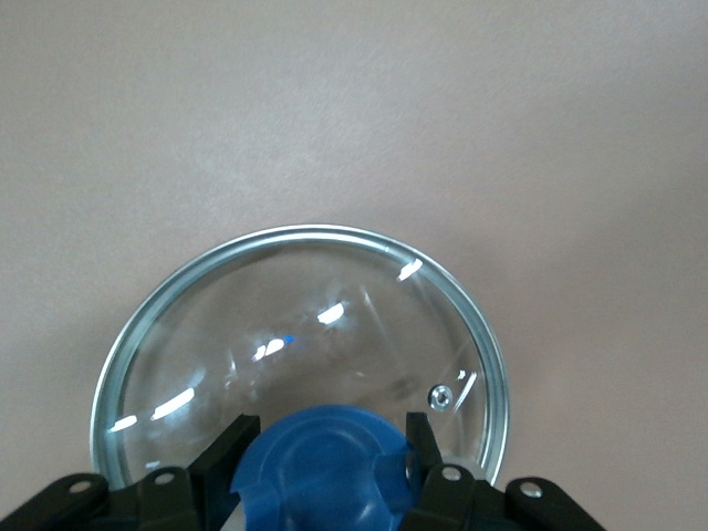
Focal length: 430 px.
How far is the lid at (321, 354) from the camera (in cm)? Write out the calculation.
True size ≈ 16.6 cm
Edge pixels: (107, 358), (498, 351)
Size in pixels = √((498 − 107)² + (358 − 351)²) = 391 px
Distance = focal length × true size / size in pixels = 430 × 16.6 / 391 = 18.3 cm
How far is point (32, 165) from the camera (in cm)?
17.6
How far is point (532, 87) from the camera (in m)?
0.208
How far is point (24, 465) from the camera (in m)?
0.184
